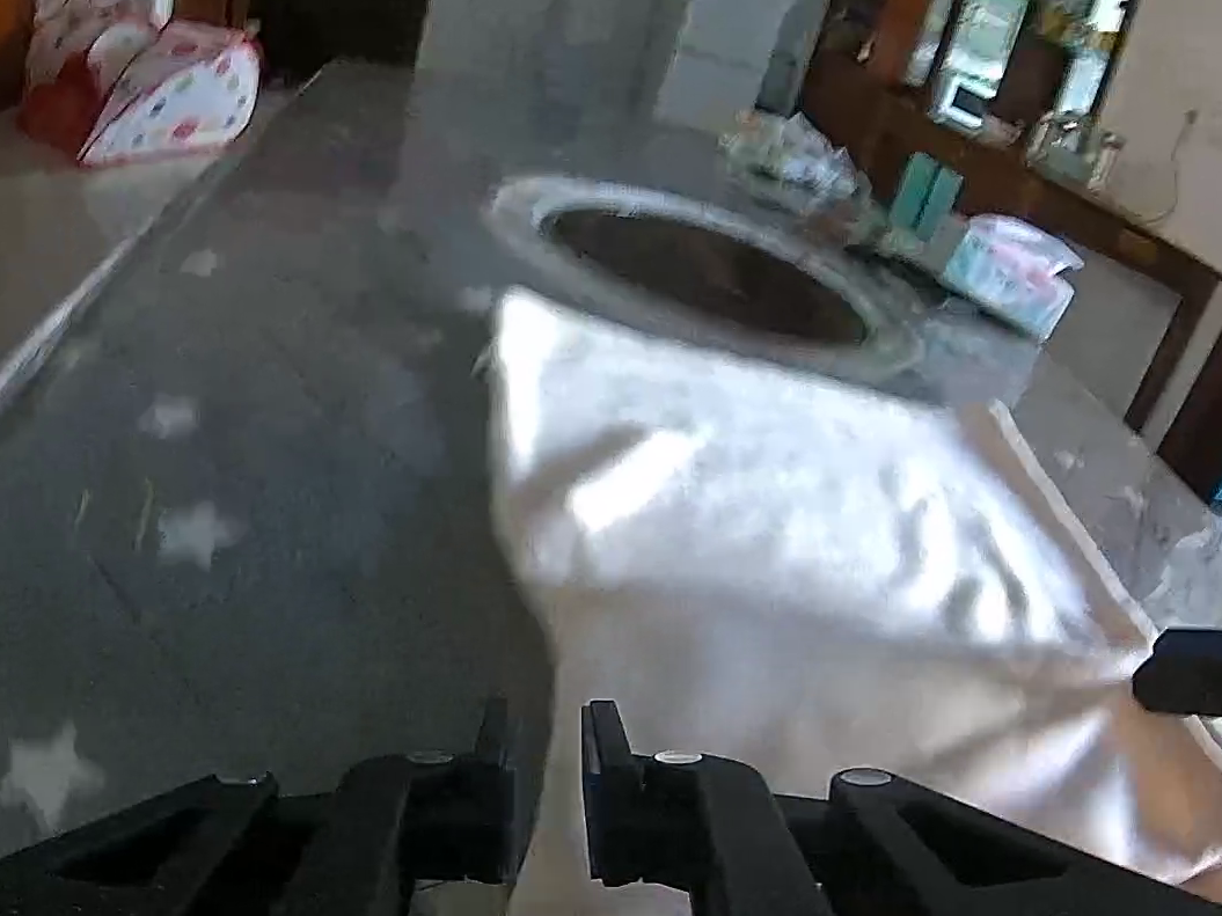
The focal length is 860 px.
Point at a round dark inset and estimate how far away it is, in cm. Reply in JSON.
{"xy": [715, 275], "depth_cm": 56.6}
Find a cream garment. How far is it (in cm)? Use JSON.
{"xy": [805, 578], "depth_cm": 28.2}
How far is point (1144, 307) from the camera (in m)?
2.012
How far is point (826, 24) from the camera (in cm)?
395.8
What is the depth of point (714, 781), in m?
0.096
